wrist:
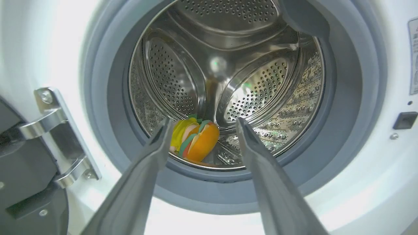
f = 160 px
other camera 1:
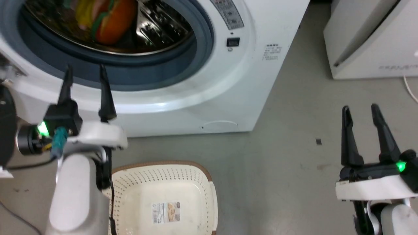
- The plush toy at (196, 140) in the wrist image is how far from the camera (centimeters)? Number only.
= 42.4
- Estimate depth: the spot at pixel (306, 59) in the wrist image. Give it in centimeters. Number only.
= 47.6
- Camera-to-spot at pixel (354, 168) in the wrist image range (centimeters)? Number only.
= 20.9
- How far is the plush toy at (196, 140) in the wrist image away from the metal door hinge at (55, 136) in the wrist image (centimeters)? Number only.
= 28.1
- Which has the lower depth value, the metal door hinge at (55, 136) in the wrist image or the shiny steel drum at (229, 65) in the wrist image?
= metal door hinge
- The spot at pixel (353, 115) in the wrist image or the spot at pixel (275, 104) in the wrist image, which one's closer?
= spot at pixel (353, 115) in the wrist image
